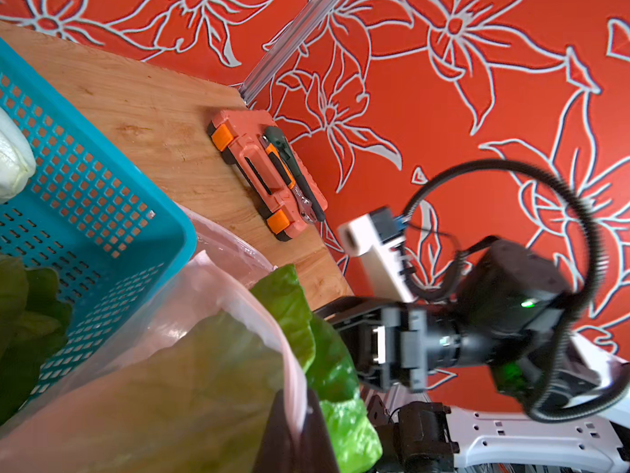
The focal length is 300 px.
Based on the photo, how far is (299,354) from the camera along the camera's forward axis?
0.117 metres

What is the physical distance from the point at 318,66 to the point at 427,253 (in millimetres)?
505

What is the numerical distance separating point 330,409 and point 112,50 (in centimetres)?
63.7

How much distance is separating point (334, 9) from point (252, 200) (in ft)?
1.537

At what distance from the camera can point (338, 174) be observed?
78.3 centimetres

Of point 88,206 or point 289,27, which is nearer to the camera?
point 88,206

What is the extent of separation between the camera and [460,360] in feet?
0.941

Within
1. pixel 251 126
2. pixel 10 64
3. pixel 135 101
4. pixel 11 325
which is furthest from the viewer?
pixel 251 126

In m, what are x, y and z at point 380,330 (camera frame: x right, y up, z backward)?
(0.054, -0.074, -0.257)

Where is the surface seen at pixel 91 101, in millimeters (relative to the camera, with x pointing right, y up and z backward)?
(-321, 180, -408)

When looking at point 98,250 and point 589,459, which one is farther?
point 589,459

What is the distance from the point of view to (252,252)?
1.679 ft

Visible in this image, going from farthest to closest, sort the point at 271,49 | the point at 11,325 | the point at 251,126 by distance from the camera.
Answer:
the point at 271,49 → the point at 251,126 → the point at 11,325

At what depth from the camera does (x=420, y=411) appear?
0.490 m

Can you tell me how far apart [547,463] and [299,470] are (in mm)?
513

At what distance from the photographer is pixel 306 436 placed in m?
0.074

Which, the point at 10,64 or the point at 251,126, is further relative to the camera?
the point at 251,126

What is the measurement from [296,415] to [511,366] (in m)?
0.275

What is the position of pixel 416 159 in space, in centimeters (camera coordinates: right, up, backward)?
(22.8, 16.4, -69.8)

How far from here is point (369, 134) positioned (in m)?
0.730

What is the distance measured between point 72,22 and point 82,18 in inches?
0.62

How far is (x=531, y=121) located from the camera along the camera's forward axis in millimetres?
598

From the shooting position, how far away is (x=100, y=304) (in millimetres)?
289
